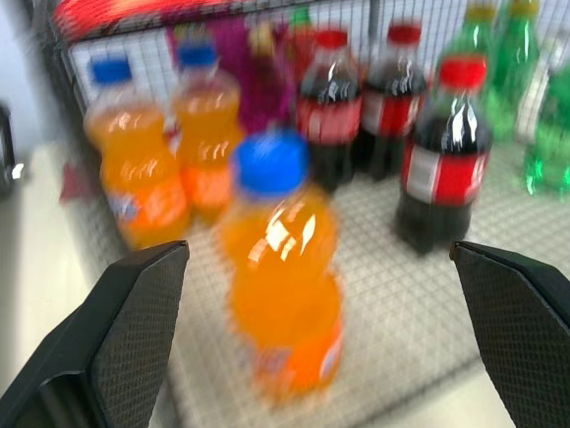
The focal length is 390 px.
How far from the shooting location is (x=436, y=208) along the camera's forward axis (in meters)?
0.29

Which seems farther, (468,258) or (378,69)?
(378,69)

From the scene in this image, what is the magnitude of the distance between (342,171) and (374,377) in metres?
0.20

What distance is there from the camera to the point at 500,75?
1.402 feet

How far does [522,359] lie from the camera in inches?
2.86

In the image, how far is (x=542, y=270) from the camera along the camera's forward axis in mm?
74

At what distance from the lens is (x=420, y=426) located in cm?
22.0

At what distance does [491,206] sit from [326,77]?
211 mm

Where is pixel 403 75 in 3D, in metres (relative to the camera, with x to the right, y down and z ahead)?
(0.108, -0.126, 0.355)

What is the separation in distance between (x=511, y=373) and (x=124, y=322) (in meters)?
0.07

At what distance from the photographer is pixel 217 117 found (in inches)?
12.23

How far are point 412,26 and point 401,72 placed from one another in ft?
0.14

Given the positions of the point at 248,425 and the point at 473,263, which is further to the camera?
the point at 248,425

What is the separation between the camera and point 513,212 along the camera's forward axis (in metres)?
0.38

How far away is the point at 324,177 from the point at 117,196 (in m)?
0.19

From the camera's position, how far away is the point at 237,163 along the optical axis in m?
0.15

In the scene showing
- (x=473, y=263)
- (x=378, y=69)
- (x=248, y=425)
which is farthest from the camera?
(x=378, y=69)

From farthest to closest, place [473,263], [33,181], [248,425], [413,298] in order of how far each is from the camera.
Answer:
[33,181], [413,298], [248,425], [473,263]

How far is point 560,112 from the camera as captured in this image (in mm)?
347

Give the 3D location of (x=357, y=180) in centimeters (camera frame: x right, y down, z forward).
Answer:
(8.0, -3.7, 43.1)

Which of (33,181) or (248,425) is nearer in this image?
(248,425)

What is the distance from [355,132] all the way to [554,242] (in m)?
0.20

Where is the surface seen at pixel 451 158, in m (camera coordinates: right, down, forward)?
(0.116, -0.039, 0.272)
